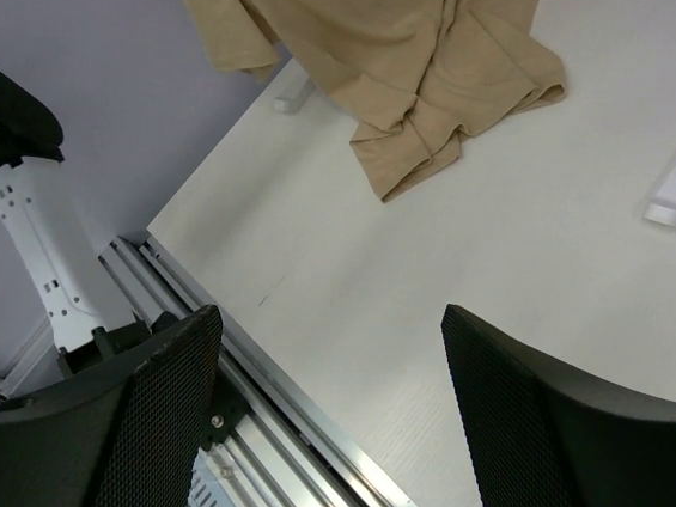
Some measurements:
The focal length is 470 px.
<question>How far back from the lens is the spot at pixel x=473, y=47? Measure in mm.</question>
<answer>598</answer>
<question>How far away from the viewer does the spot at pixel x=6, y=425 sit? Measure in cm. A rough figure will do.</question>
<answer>6</answer>
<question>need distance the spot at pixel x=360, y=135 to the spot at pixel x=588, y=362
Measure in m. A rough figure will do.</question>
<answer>0.38</answer>
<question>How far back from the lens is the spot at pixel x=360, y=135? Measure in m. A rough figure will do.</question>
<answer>0.61</answer>
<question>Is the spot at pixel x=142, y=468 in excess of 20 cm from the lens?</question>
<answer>No.</answer>
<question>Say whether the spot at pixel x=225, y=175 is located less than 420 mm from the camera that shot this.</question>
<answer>No.</answer>
